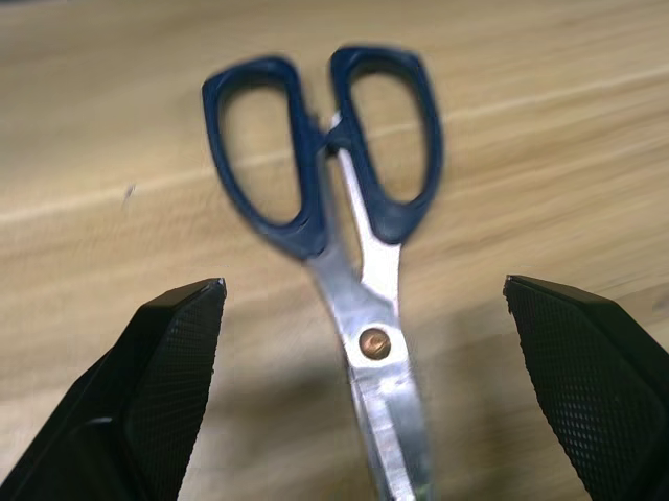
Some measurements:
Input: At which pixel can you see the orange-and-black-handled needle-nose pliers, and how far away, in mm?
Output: I can't spot any orange-and-black-handled needle-nose pliers.
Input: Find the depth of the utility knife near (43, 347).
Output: I don't see any utility knife in this image.
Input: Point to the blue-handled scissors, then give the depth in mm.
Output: (345, 240), 142 millimeters
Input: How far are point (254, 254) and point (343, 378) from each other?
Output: 51 millimeters
